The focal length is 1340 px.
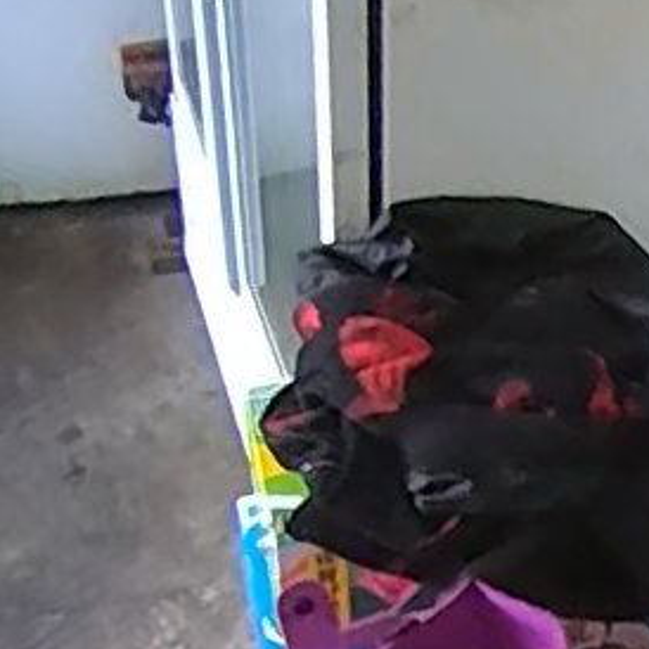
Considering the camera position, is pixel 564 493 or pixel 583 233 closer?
pixel 564 493

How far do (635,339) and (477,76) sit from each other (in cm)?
25.3

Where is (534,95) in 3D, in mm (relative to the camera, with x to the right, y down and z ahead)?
(178, -193, 1134)

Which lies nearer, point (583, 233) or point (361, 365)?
point (361, 365)

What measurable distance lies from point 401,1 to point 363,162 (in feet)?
0.450

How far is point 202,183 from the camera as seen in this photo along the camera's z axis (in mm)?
2375

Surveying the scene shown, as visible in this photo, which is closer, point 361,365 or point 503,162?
point 361,365

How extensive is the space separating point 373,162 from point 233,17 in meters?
0.745

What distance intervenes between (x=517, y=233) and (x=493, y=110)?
10.9 cm

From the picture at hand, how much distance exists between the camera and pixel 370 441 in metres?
1.010

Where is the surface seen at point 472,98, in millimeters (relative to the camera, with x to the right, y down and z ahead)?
(124, -188, 1119)

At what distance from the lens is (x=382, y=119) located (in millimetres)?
1121

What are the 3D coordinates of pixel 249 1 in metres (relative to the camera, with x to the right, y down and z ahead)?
(-0.094, -0.424, 1.821)

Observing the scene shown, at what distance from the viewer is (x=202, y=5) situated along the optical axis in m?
1.800

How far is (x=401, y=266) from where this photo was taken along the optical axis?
1128 millimetres

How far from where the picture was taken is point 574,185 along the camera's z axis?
1.196m

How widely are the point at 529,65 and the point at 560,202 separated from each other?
139 millimetres

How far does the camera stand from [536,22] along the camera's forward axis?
3.584 ft

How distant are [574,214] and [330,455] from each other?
331mm

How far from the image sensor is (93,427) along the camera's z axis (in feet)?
7.249

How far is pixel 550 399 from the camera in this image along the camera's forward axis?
1.024 metres
